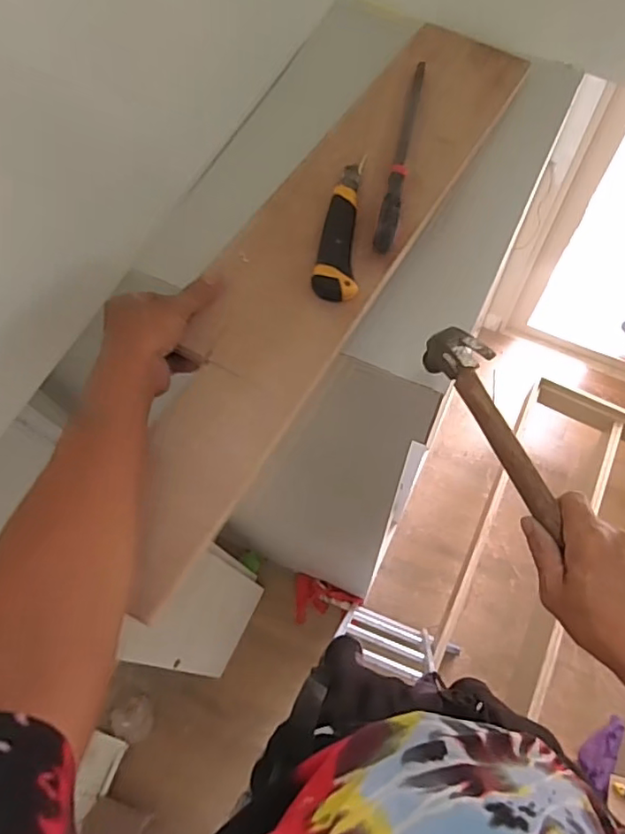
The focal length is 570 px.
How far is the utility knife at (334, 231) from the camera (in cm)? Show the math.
Opposite edges: (346, 166), (340, 302)
Real size across the line of sight ≈ 13.4 cm
Size in pixels = √((346 − 340)² + (302 − 166)²) = 136 px
Depth = focal length × real size / size in pixels = 570 × 13.4 / 136 = 56.2 cm
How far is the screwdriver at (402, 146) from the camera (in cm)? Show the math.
Opposite edges: (425, 64), (379, 255)
Real size across the line of sight ≈ 21.0 cm
Size in pixels = √((425 − 379)² + (255 − 64)²) = 196 px
Depth = focal length × real size / size in pixels = 570 × 21.0 / 196 = 61.1 cm
